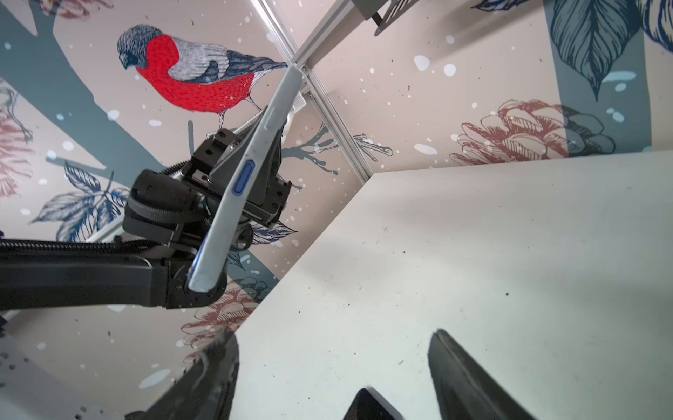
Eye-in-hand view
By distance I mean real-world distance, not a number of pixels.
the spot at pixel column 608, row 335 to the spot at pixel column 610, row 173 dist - 237 mm
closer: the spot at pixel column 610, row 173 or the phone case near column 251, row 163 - the phone case near column 251, row 163
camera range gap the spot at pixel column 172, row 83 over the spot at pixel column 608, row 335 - 357 mm
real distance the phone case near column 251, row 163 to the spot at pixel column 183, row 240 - 215 mm
